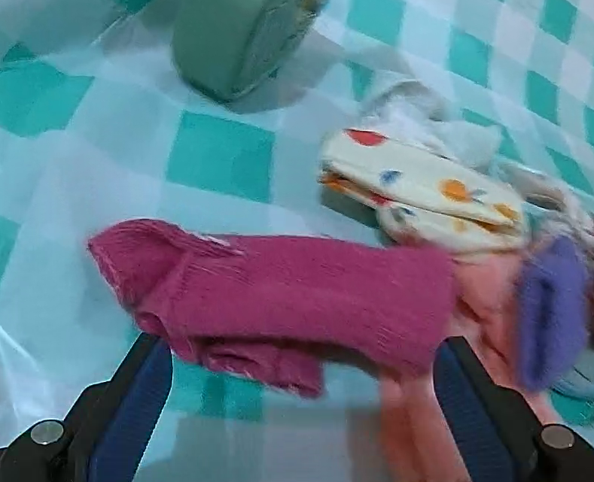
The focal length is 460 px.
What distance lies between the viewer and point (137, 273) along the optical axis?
0.17 m

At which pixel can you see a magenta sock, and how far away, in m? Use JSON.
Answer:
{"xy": [279, 300], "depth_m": 0.166}

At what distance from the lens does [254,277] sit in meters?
0.17

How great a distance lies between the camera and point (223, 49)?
22.7 centimetres

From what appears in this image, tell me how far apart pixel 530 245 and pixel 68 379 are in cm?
21.7

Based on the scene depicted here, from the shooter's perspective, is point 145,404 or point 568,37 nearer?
point 145,404

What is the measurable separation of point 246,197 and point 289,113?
79 mm

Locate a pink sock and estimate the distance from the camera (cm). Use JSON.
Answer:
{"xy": [422, 443], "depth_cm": 17.0}

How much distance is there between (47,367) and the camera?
0.15m

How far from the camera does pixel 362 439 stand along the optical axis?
0.18 m

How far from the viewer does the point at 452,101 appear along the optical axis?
0.39m

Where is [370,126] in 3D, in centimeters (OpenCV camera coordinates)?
(3.8, -5.9, 23.3)

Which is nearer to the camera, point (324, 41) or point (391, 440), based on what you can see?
point (391, 440)

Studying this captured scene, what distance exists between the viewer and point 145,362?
9.7 centimetres

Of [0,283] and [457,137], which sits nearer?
[0,283]

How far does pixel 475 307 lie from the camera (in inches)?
8.06

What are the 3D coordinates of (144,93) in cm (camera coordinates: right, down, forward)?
(-8.7, -8.3, 24.5)

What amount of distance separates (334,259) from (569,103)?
1.534 feet

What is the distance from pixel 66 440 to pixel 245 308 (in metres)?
0.10
